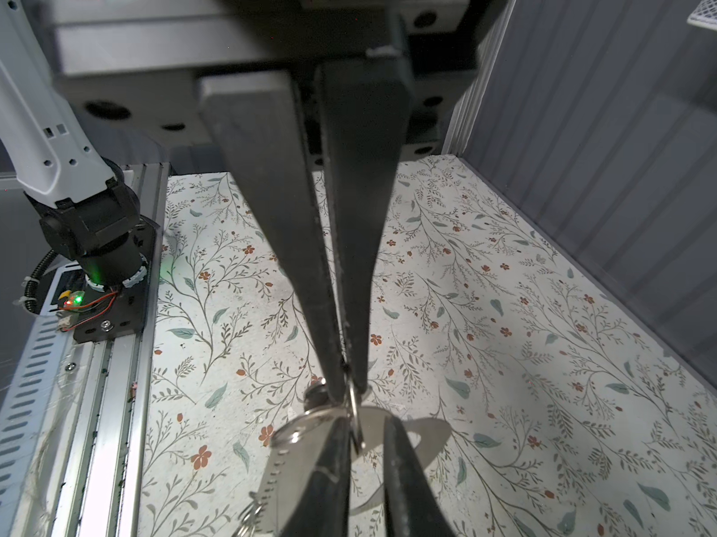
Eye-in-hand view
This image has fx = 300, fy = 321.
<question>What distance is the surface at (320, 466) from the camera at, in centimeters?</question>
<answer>around 7 centimeters</answer>
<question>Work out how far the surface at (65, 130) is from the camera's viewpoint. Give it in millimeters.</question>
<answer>around 298 millimeters</answer>
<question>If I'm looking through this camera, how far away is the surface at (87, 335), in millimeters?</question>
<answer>around 377 millimeters</answer>
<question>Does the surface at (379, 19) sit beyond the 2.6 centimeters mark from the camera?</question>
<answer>yes</answer>
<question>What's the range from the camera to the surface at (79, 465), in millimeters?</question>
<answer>around 301 millimeters</answer>
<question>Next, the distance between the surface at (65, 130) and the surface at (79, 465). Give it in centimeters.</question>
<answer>around 30 centimeters</answer>
